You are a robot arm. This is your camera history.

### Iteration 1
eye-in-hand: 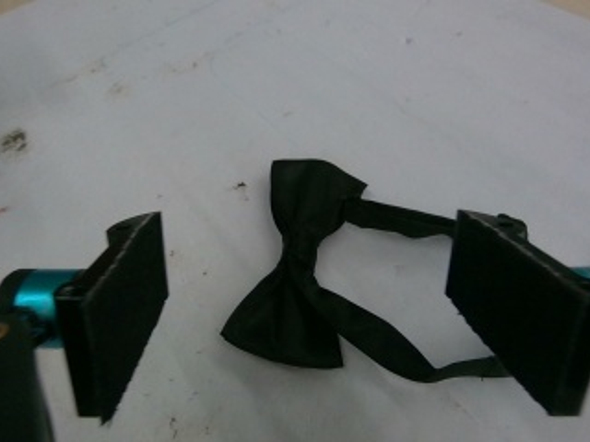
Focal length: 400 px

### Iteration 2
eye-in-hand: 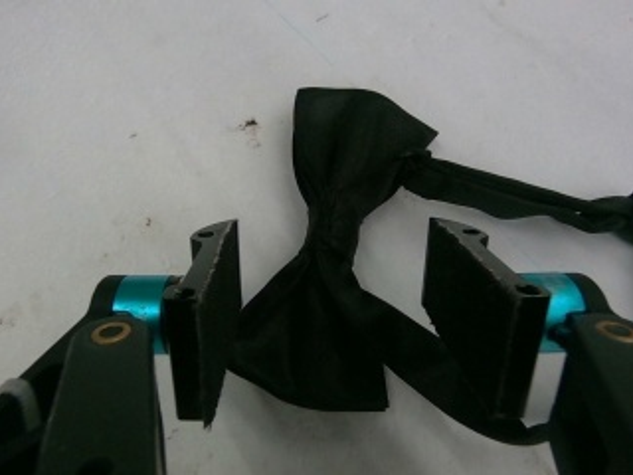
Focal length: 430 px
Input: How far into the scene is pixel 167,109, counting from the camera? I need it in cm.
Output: 15.9cm
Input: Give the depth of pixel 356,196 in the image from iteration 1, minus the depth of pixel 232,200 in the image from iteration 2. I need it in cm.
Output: 4.7cm
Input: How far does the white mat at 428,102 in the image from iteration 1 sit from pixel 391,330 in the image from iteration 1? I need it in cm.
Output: 14.4cm
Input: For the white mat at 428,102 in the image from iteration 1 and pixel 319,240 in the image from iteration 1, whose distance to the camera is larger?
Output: the white mat at 428,102 in the image from iteration 1
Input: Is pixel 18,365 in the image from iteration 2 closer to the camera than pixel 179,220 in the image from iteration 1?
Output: yes
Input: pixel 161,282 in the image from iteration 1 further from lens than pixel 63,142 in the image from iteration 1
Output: no
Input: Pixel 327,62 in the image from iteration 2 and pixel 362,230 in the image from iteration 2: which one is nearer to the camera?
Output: pixel 362,230 in the image from iteration 2
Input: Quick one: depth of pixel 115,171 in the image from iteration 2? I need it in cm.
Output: 15.0cm
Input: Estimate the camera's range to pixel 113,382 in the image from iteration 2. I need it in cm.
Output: 5.5cm
